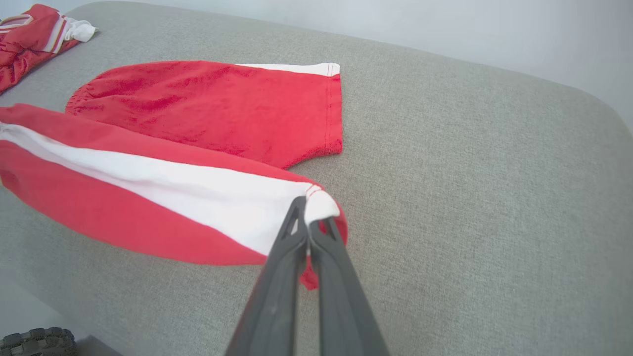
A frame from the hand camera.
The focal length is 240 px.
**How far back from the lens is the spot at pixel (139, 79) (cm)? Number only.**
29

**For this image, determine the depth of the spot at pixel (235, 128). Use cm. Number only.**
27

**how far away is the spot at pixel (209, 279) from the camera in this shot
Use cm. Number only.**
22

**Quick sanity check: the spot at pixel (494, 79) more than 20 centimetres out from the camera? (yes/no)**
Yes

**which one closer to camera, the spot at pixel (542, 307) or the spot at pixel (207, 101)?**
spot at pixel (542, 307)

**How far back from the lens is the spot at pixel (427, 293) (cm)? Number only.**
20

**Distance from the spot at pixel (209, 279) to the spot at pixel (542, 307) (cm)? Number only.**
29

